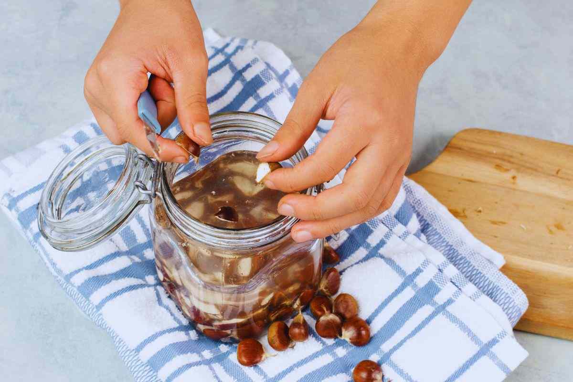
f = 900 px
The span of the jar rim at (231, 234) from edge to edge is 9.3 centimeters.
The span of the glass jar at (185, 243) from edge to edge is 12.9 centimeters.
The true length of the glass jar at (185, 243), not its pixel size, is 19.2 centimeters.
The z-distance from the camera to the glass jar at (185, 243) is 59.9 centimeters.
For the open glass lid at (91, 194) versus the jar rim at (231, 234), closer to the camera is the jar rim.
